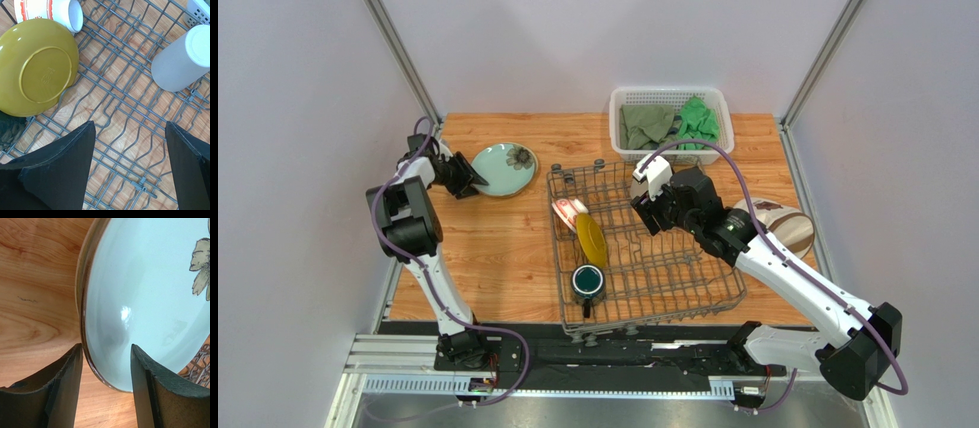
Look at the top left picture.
Prompt: How far does the hand have to reach forward to get level with the tall beige cup @ 188,57, in millimetres?
Response: 126 mm

Prompt: Which way should the end effector shift to line up with the tall beige cup @ 188,57, left or right?
Response: right

